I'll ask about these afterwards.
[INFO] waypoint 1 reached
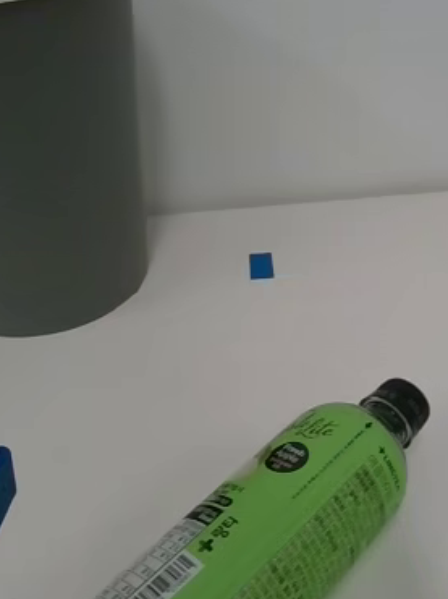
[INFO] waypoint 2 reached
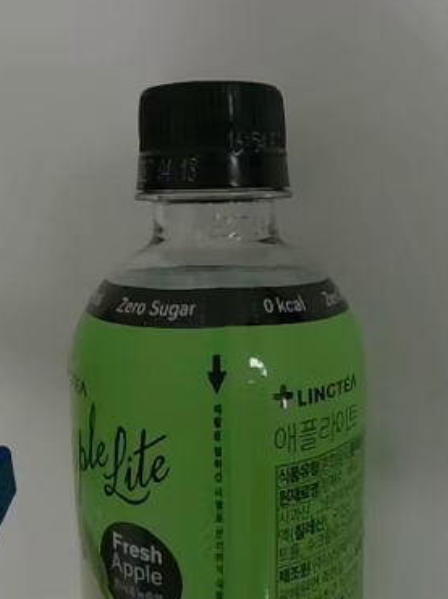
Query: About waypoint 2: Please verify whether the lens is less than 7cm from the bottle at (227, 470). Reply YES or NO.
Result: NO.
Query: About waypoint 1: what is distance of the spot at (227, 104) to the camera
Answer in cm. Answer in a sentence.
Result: The depth is 55.3cm.
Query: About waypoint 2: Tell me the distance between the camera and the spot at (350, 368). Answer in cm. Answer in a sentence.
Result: It's about 12.3cm away.
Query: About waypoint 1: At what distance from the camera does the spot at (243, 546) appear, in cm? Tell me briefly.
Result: Approximately 24.6cm.
